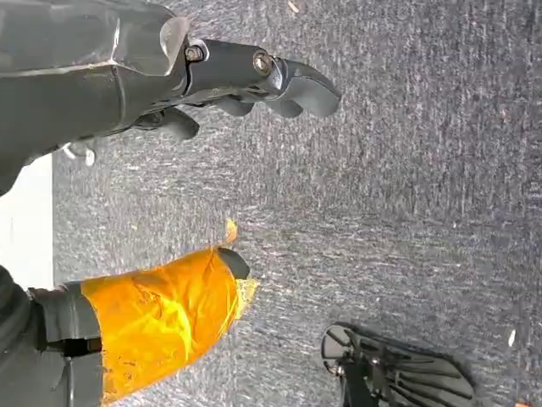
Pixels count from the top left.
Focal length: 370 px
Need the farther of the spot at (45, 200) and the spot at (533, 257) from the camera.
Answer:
The spot at (45, 200)
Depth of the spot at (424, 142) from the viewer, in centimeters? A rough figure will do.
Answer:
57cm
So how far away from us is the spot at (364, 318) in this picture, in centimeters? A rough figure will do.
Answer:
64cm
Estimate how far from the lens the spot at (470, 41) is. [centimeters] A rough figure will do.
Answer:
53cm
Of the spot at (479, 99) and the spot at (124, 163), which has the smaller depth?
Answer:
The spot at (479, 99)
